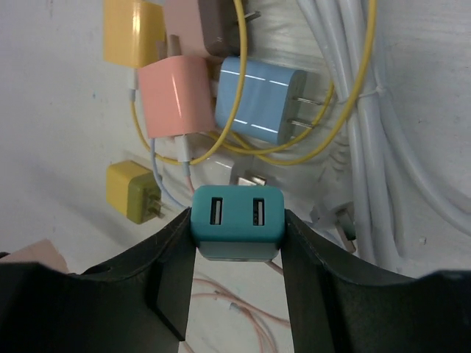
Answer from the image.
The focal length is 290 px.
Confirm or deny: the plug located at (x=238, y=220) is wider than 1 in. yes
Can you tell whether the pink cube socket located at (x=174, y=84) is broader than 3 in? no
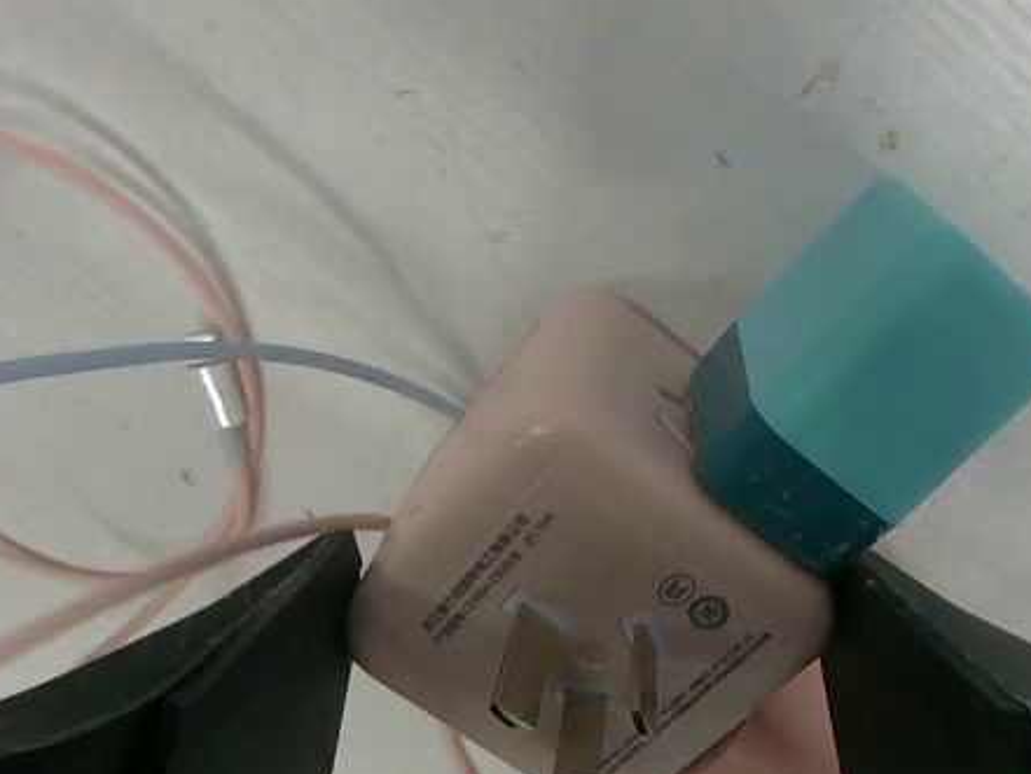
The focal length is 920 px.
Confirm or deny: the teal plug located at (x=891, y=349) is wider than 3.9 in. no
